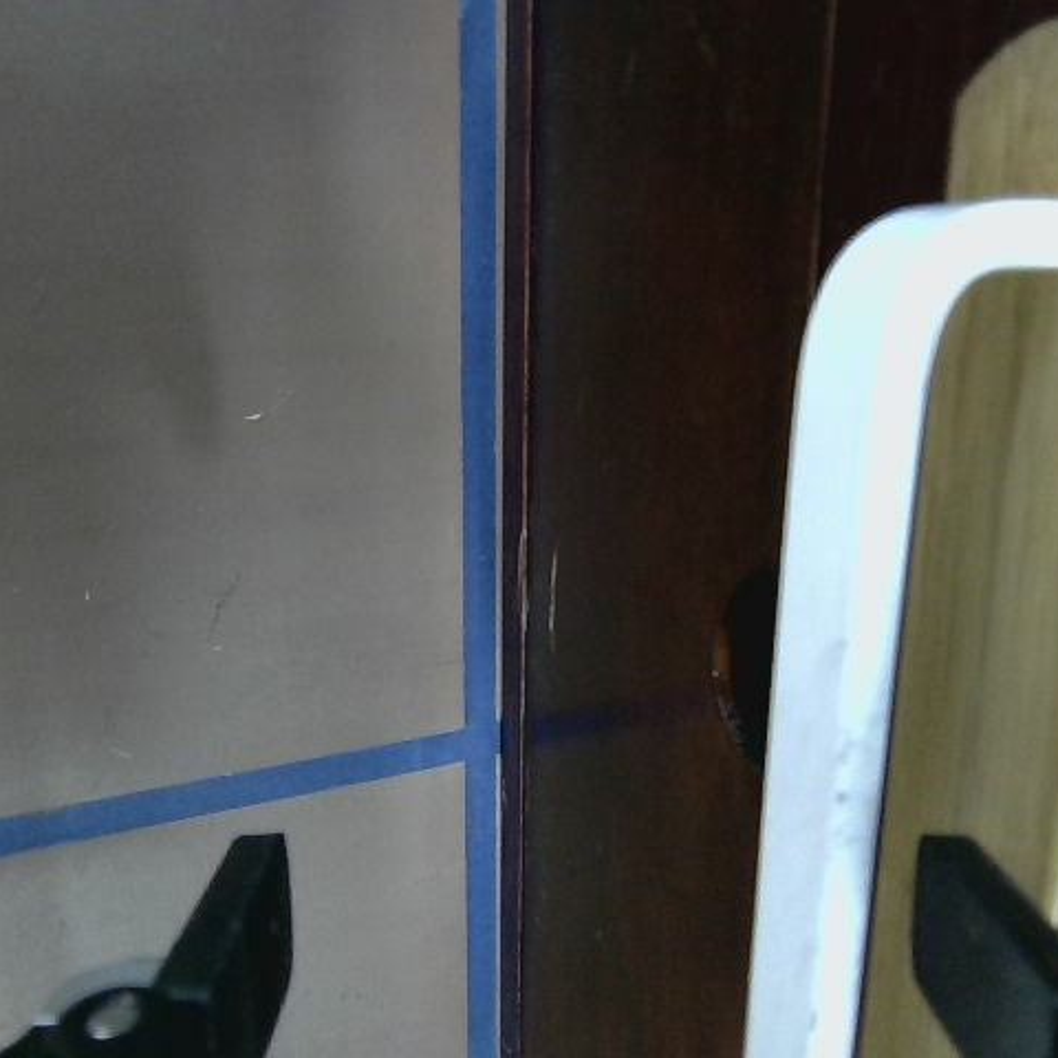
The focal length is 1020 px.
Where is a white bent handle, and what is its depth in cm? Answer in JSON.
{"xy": [889, 296], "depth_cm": 11.7}
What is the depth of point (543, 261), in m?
0.245
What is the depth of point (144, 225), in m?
0.234
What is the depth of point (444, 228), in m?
0.258
